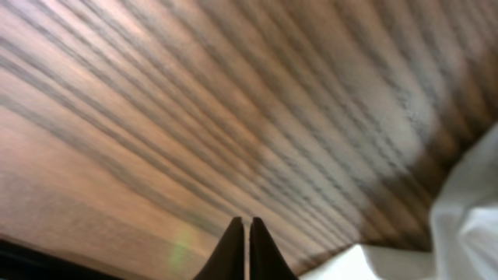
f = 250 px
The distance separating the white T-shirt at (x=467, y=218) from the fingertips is 9.0 cm.
